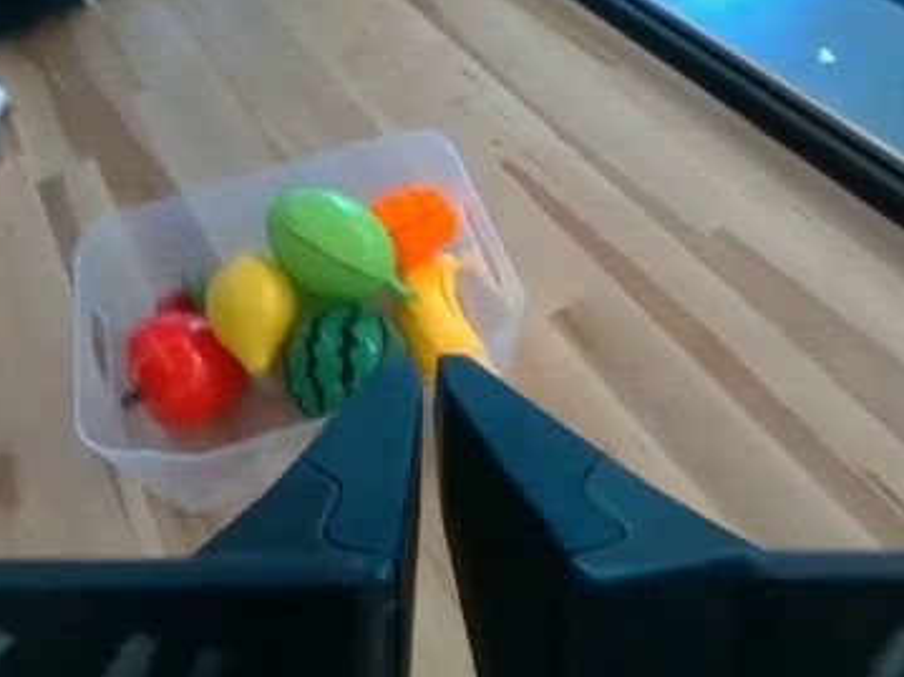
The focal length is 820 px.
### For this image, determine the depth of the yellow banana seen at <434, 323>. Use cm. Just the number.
39.4

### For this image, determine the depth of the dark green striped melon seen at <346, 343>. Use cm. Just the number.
37.6

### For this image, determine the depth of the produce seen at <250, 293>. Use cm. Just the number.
38.9

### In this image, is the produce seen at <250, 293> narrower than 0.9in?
nope

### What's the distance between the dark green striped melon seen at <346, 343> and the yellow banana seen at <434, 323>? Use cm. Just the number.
4.6

